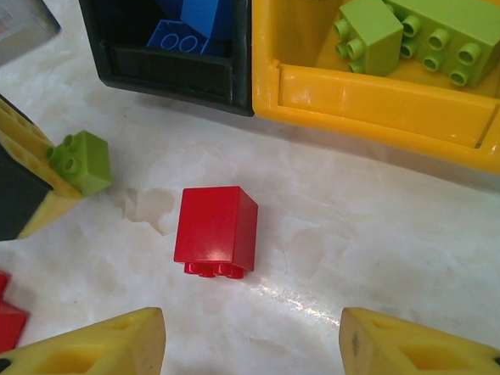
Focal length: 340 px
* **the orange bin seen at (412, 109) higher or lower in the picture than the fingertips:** higher
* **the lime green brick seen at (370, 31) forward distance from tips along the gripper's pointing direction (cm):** 11.6
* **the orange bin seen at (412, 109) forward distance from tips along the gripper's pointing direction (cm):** 7.4
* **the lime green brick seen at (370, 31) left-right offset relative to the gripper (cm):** right: 6.0
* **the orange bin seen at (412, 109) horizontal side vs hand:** right
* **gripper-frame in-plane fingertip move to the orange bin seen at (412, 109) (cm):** right: 6.8 and up: 4.5
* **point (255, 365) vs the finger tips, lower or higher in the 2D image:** lower
